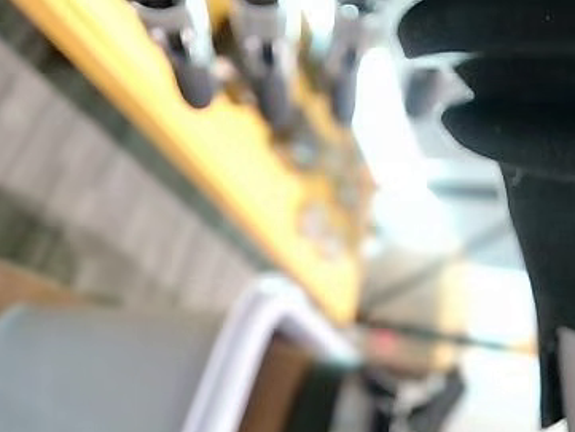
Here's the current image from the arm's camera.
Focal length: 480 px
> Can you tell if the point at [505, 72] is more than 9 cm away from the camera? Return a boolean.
False
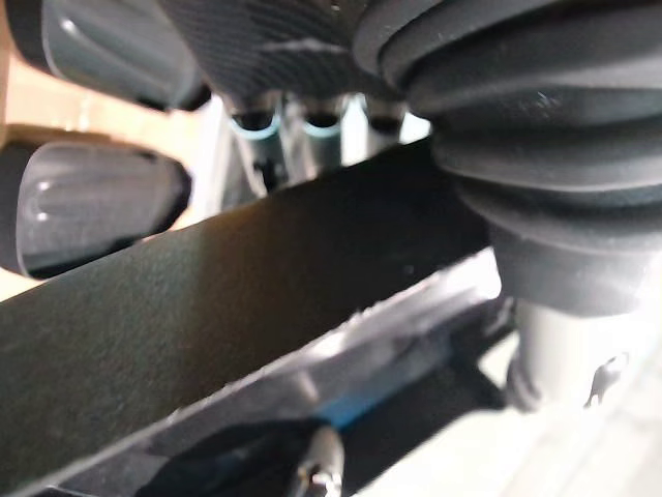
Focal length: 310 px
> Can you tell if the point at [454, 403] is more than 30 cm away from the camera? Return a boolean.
False
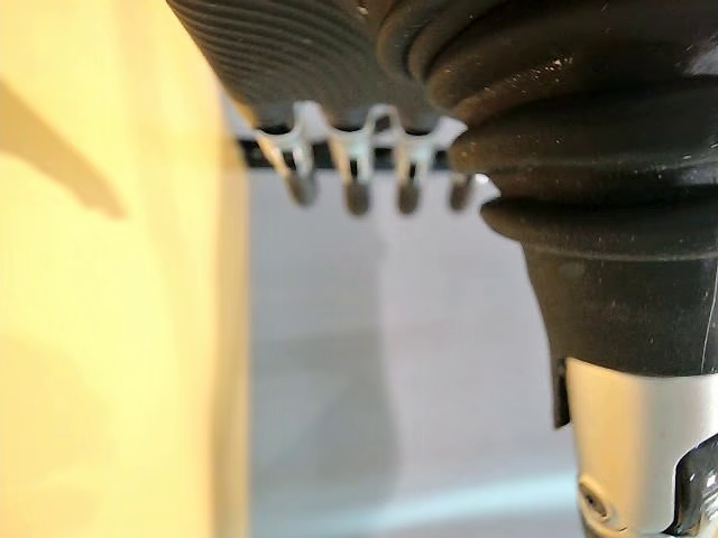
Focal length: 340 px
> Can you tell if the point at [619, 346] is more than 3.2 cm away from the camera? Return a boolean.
True
